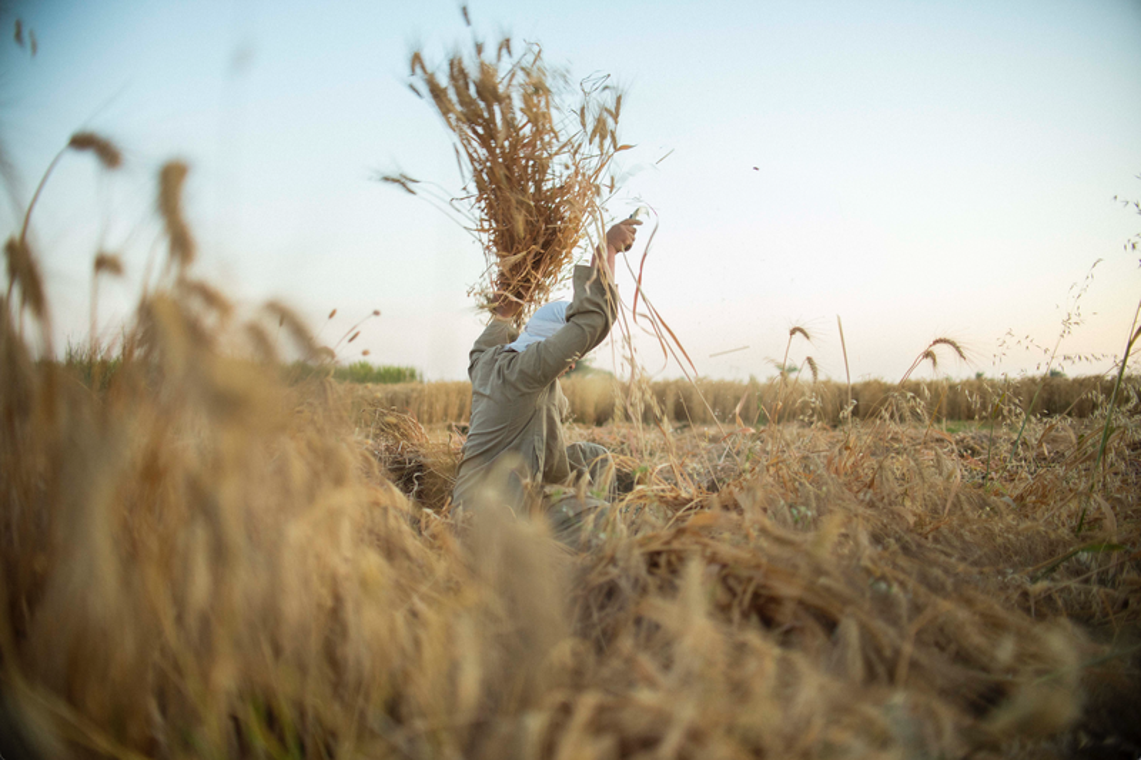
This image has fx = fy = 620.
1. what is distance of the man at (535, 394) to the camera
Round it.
approx. 223 cm
